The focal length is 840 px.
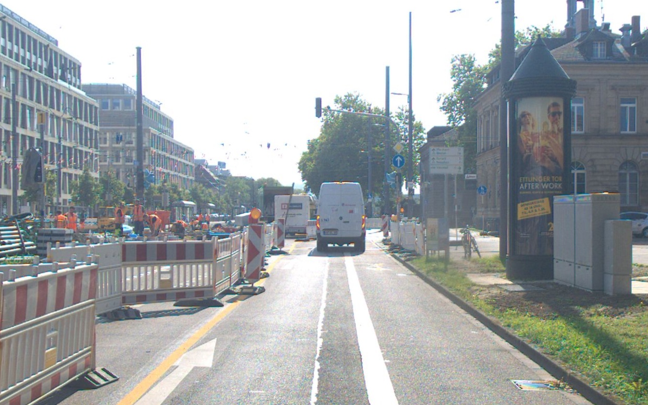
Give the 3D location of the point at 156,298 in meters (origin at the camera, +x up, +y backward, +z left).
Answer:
(-1.43, -13.13, 2.61)

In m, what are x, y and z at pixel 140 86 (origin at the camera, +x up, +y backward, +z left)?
(5.07, -39.09, 8.46)

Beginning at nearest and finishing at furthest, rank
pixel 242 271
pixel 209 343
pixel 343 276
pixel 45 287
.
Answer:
pixel 45 287 → pixel 209 343 → pixel 242 271 → pixel 343 276

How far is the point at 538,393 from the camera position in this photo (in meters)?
7.33

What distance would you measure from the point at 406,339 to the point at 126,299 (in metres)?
4.61

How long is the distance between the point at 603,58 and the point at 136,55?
29.3 meters

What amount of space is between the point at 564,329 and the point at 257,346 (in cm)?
361

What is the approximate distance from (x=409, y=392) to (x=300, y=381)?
107 cm

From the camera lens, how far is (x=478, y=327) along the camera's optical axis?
1132 cm

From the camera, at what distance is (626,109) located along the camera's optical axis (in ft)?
173

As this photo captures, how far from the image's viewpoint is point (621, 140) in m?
52.2

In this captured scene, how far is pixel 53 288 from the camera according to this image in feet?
20.9

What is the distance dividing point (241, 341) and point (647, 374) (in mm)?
4735

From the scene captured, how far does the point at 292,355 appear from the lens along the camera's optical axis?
914cm

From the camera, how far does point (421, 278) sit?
20140mm

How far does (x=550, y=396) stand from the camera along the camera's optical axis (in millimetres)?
7146

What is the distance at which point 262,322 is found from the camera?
465 inches

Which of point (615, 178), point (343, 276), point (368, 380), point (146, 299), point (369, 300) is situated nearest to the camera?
point (368, 380)

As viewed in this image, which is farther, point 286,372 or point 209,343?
point 209,343

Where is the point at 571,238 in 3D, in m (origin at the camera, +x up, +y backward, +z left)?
(-0.66, -15.79, -4.72)

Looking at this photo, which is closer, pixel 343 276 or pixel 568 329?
pixel 568 329

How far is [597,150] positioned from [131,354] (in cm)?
4772

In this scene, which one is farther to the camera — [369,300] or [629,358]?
[369,300]
